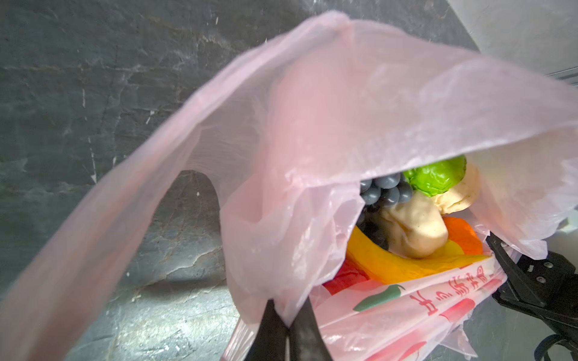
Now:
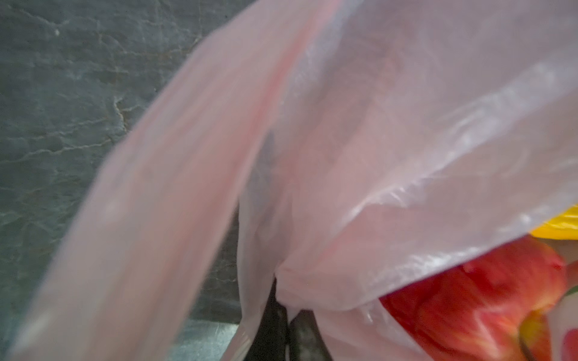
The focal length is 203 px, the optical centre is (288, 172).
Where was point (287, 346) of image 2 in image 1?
on the gripper
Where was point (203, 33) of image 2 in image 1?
out of view
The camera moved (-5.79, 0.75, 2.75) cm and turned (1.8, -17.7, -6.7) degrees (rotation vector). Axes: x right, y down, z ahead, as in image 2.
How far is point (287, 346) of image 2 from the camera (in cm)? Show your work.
Match in image 1: it moves with the camera, so can't triangulate
Estimated depth ≈ 6.0 cm
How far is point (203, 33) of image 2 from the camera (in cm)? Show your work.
Match in image 1: out of view, so can't triangulate
Estimated depth ≈ 10.4 cm
